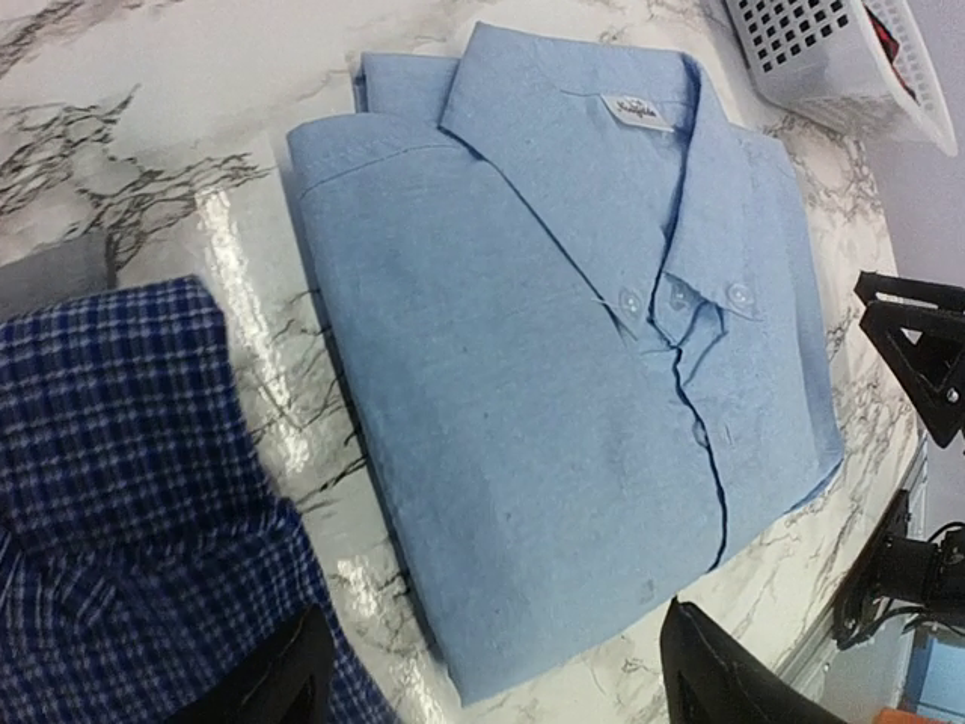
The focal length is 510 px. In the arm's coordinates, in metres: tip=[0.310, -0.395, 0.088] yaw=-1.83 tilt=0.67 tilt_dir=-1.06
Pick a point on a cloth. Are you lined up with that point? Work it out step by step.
Cloth: pixel (570, 293)
Going straight down, the gripper lands at: (381, 537)
Gap right in the picture ≈ 0.056 m
Gap up in the picture ≈ 0.079 m
Picture right, in the arm's axes = (cos(yaw), sin(yaw)) = (cos(-1.83), sin(-1.83)) = (-0.256, -0.967)
Picture up, in the arm's axes = (-sin(yaw), cos(yaw)) = (0.967, -0.256)
Move = gap right × picture right + gap up × picture up = 0.056 × (-0.256, -0.967) + 0.079 × (0.967, -0.256) = (0.062, -0.074) m
Goal = tip + move = (0.310, -0.395) + (0.062, -0.074) = (0.372, -0.469) m
Length of the move = √(0.062² + (-0.074)²) = 0.097 m
Lined up (within 0.02 m)? 0.097 ≥ 0.02, so no
